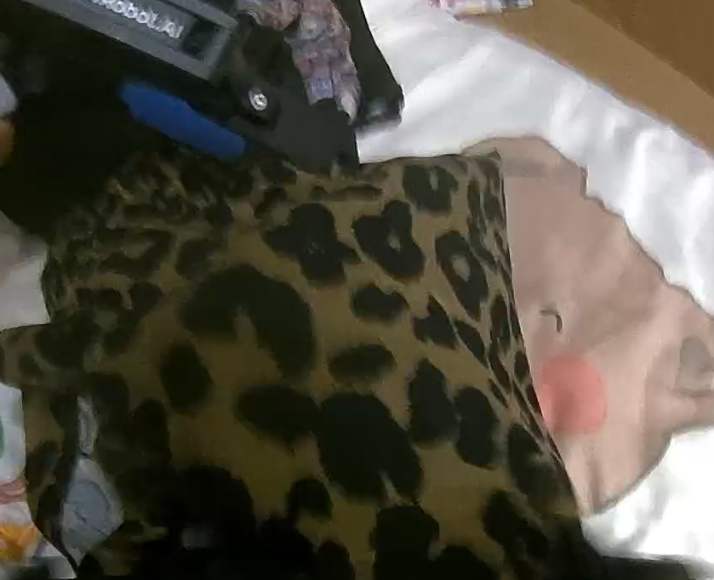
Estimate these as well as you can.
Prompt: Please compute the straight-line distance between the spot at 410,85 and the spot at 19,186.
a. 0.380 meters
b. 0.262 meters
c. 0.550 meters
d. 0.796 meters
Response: b

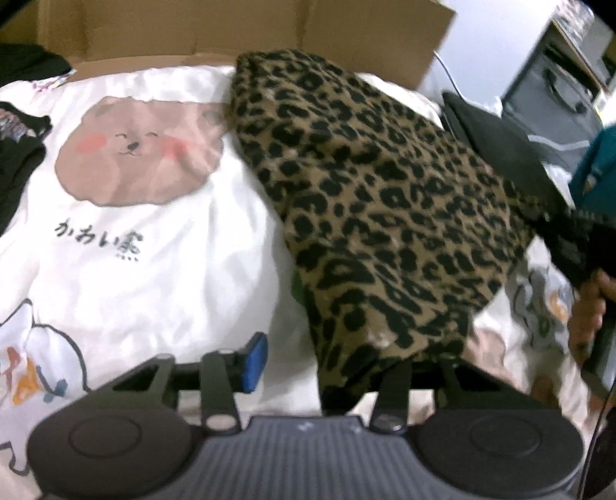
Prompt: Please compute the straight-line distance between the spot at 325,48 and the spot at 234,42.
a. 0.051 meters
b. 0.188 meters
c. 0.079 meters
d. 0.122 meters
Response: b

